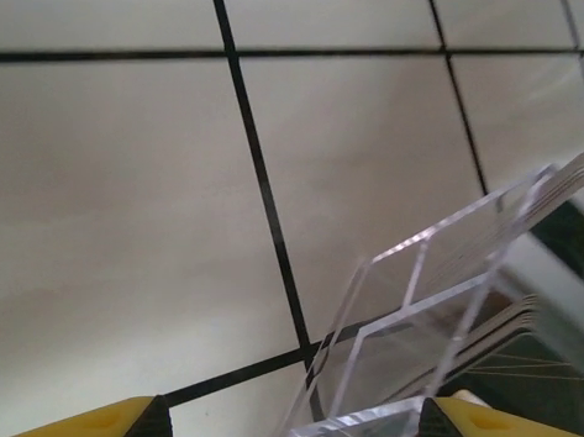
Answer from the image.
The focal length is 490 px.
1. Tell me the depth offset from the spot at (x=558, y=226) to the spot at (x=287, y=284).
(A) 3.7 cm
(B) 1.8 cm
(A)
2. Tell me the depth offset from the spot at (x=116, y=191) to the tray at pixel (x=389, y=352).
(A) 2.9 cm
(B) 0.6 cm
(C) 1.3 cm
(A)
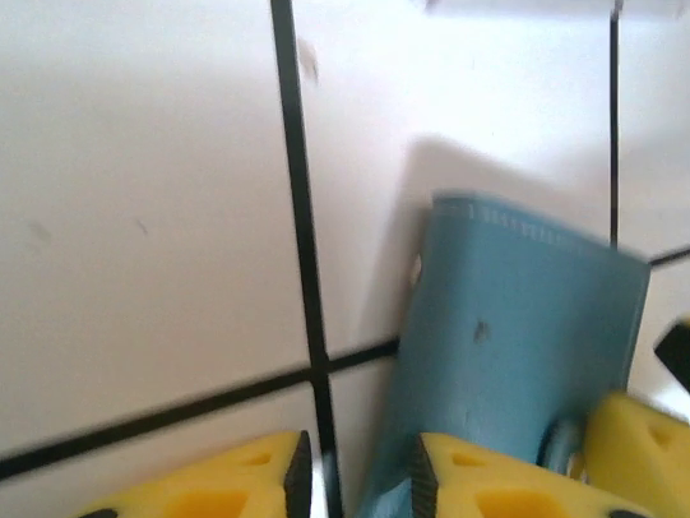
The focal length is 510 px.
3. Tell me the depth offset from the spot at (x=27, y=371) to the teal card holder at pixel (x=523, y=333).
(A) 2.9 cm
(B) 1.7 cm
(A)
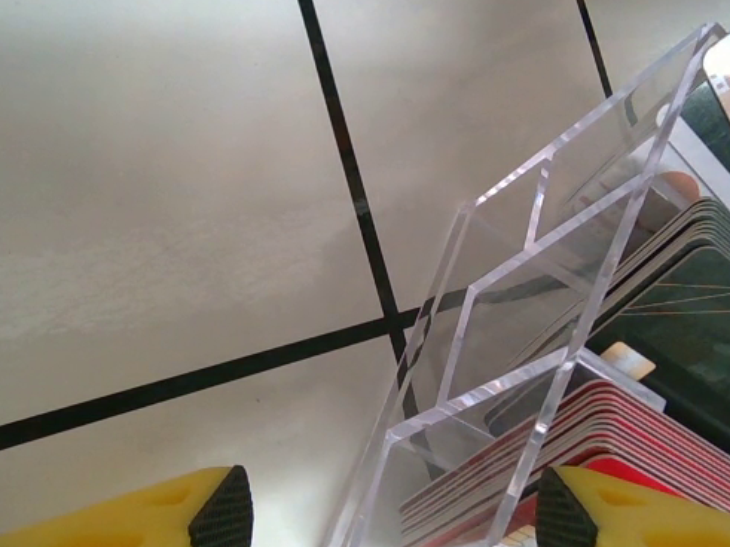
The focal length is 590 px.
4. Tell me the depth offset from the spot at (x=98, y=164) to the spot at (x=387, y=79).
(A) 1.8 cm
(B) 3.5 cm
(B)
